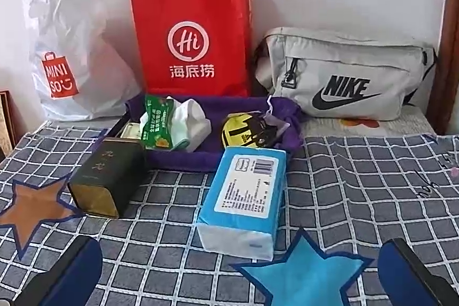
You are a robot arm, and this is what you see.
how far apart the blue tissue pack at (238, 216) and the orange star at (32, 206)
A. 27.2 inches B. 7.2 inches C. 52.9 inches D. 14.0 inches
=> D
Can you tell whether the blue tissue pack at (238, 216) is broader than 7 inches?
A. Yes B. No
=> B
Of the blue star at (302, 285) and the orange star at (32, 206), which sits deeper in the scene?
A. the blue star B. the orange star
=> B
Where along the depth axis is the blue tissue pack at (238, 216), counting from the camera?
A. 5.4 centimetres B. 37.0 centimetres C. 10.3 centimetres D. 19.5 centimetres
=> B
